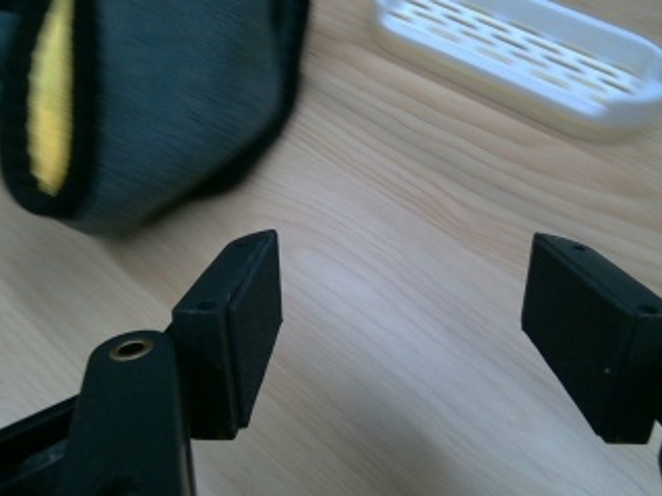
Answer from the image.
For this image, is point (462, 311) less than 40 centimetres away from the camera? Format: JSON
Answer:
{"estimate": true}
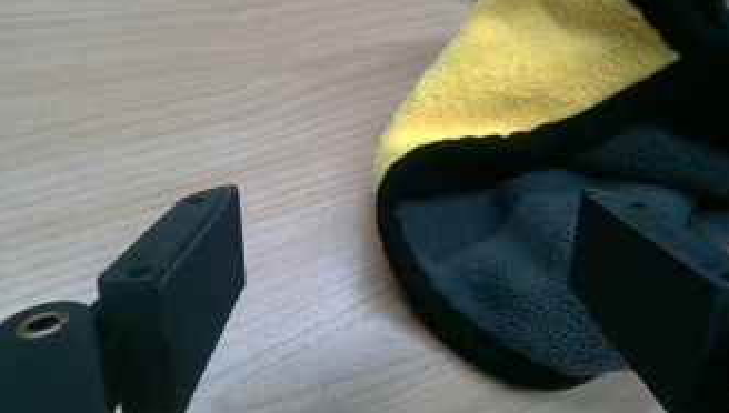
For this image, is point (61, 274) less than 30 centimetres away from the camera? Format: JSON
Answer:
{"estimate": true}
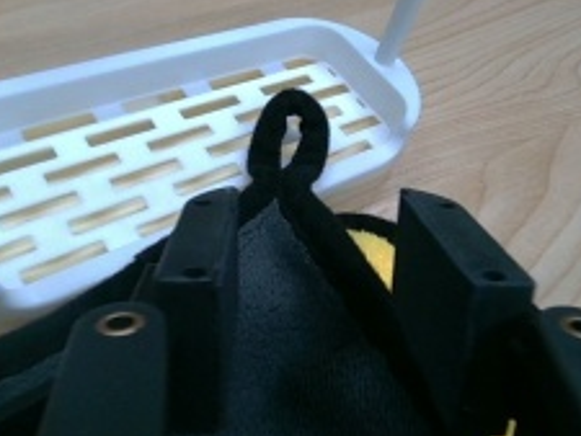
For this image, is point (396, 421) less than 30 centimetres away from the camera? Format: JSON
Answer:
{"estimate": true}
